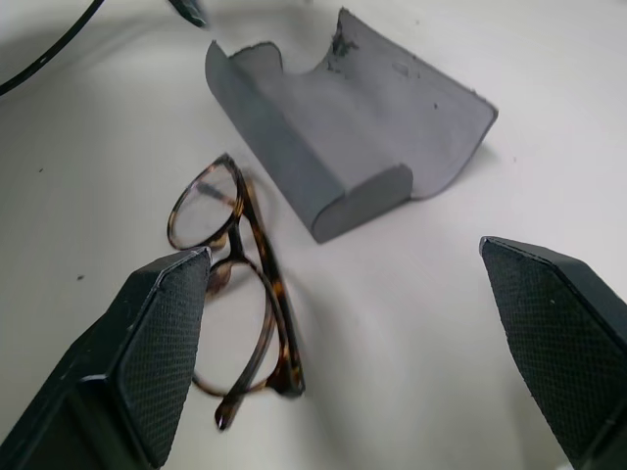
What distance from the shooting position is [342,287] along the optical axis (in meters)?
0.17

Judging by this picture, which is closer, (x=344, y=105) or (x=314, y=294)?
(x=314, y=294)

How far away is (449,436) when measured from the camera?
0.13 metres

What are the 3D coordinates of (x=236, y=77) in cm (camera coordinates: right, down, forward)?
(-4.2, -8.9, 22.1)

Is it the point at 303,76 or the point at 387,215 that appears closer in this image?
the point at 387,215

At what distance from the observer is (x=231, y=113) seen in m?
0.24

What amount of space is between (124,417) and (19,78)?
318 millimetres

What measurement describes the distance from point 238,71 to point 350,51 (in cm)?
10.4

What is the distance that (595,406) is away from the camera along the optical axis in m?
0.06

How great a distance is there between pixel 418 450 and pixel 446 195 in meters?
0.13

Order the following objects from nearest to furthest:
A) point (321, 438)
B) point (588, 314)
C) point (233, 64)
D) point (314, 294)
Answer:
point (588, 314) < point (321, 438) < point (314, 294) < point (233, 64)

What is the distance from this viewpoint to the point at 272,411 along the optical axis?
137 millimetres

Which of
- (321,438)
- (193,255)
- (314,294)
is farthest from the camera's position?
(314,294)

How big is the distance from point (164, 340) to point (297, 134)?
14.1cm

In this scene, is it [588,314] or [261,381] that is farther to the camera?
[261,381]

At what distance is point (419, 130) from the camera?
243 mm

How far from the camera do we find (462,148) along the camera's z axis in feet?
0.73

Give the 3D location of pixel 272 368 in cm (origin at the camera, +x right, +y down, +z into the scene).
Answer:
(-1.4, 5.1, 14.7)

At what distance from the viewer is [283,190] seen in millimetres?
206

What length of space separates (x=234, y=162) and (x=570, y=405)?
0.646 ft

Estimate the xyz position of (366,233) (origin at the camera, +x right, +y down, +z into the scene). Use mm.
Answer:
(28, 0, 193)

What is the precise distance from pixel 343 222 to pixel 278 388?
0.272 feet

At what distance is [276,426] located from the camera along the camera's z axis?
0.13 meters
